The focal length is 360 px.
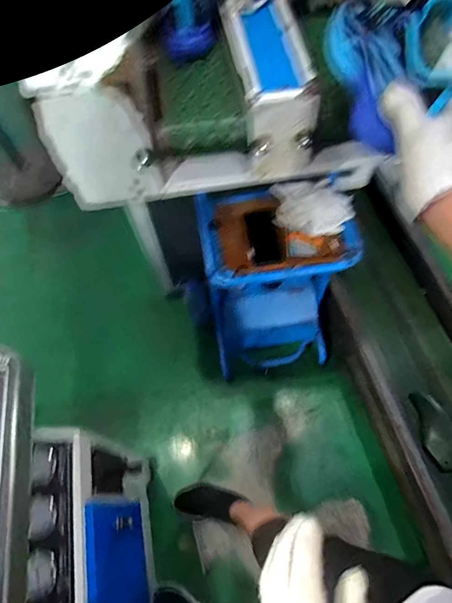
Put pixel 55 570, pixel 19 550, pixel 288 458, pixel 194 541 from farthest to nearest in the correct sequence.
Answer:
1. pixel 288 458
2. pixel 194 541
3. pixel 55 570
4. pixel 19 550

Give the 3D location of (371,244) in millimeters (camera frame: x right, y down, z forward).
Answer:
(554, -215, 1380)

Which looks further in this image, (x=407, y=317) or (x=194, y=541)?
(x=407, y=317)

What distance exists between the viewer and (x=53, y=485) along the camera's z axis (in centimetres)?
63.5

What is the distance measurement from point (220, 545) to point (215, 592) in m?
0.121

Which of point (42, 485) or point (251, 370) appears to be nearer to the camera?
point (42, 485)

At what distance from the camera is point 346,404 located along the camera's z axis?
131.4cm

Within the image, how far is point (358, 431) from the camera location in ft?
4.166

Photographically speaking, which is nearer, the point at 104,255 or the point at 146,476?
the point at 146,476

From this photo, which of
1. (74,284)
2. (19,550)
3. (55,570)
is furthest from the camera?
(74,284)

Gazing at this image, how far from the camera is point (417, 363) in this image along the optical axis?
1.229m

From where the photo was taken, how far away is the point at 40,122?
53.0 centimetres

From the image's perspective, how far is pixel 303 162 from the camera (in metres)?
0.647

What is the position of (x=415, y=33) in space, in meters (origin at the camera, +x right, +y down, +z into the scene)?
(0.207, -0.293, 0.406)

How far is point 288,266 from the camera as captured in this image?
0.894 meters

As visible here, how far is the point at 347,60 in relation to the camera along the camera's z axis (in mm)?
497

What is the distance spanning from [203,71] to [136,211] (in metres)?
0.505

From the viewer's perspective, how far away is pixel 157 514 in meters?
1.132

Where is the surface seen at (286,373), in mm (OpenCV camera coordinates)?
(234, 281, 1397)

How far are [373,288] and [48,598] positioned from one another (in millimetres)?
1243

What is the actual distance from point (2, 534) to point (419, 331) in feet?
4.298

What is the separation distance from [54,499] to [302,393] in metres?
0.947

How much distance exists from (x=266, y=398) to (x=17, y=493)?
3.424 ft
